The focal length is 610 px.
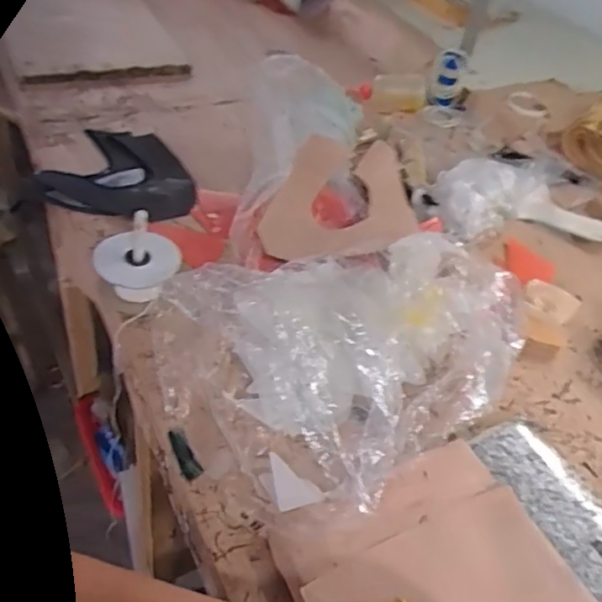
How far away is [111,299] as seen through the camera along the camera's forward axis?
0.742 metres

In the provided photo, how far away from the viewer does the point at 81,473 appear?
1296 millimetres

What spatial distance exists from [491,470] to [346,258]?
295 mm

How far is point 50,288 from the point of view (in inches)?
64.14

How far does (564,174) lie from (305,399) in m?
0.684

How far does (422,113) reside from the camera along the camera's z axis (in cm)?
111.7

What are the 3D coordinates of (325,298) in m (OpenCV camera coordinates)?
(0.029, -0.002, 0.707)

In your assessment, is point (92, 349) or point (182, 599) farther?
point (92, 349)

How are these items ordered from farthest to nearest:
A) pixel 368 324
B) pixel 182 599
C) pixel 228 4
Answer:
pixel 228 4 > pixel 368 324 > pixel 182 599

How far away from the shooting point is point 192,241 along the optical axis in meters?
0.796

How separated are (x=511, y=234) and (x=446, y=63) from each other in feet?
1.235

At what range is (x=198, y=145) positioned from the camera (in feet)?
3.092

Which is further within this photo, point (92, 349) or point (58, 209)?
point (92, 349)

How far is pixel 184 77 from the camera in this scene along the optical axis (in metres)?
1.069

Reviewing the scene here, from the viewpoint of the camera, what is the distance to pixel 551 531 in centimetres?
55.2

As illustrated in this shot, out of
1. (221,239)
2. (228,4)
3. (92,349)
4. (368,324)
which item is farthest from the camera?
(228,4)

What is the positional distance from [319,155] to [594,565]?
1.858 ft

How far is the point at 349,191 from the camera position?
33.27 inches

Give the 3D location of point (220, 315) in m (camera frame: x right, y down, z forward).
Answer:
(-0.071, 0.013, 0.538)

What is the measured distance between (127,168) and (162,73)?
310mm

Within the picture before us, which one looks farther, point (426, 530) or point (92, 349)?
point (92, 349)

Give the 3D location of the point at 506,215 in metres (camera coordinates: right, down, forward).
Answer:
(0.298, -0.124, 0.889)

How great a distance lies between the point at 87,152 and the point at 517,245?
2.097 feet
